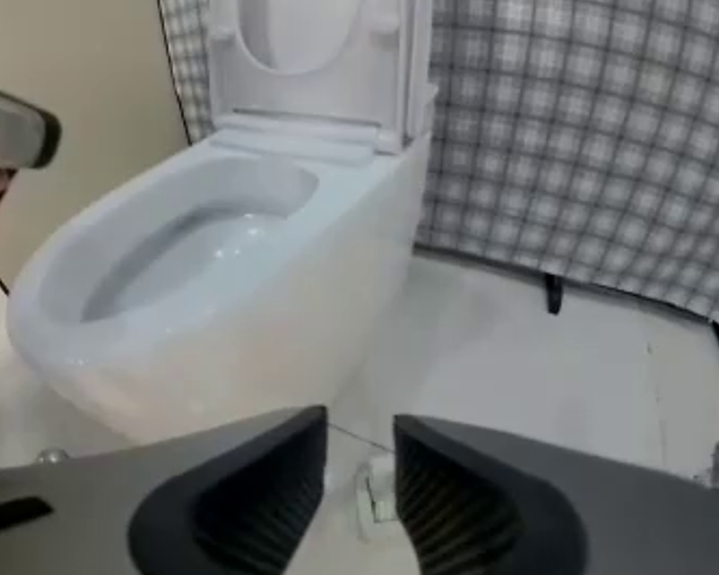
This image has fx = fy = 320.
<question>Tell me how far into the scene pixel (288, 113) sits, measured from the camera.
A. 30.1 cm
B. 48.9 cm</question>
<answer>B</answer>
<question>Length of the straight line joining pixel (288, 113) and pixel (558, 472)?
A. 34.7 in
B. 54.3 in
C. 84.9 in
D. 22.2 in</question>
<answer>D</answer>
